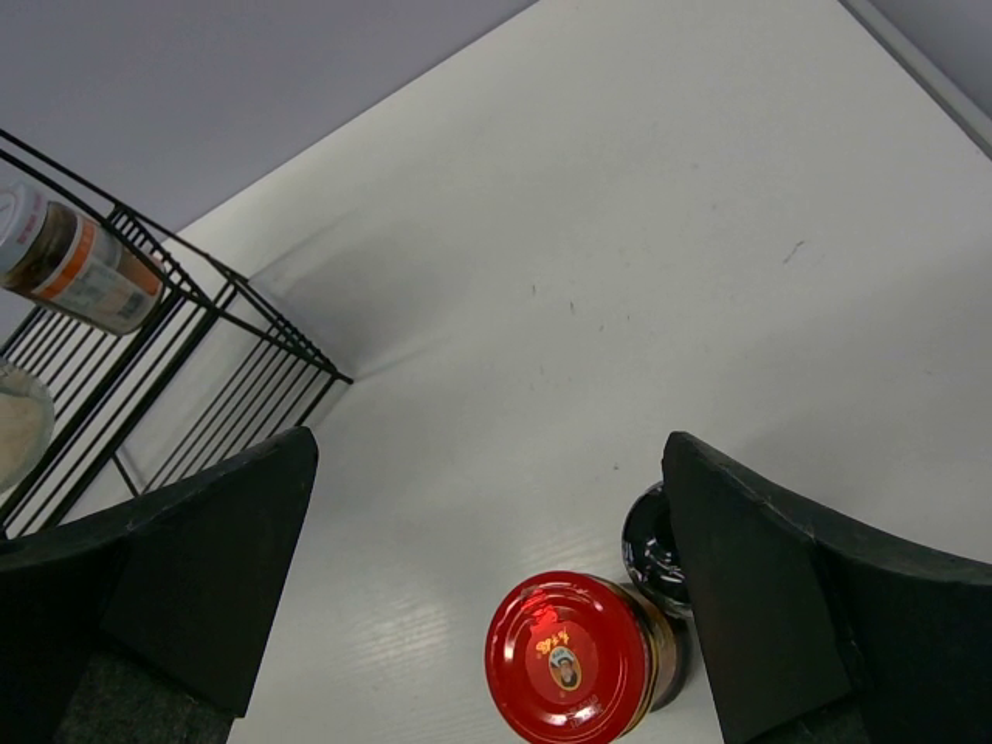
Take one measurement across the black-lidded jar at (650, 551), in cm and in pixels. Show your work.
True size ≈ 4.6 cm
Endpoints: (638, 499), (663, 609)
Size in the image = sqrt((663 - 638)^2 + (609 - 499)^2) = 113 px
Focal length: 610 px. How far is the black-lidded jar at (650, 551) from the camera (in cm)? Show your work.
Depth = focal length * true size / size in the image = 610 * 4.6 / 113 = 24.8 cm
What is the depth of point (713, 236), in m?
0.413
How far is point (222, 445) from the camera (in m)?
0.529
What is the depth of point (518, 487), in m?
0.408
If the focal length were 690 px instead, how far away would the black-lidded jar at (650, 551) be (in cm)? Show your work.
Depth = focal length * true size / size in the image = 690 * 4.6 / 113 = 28.1 cm
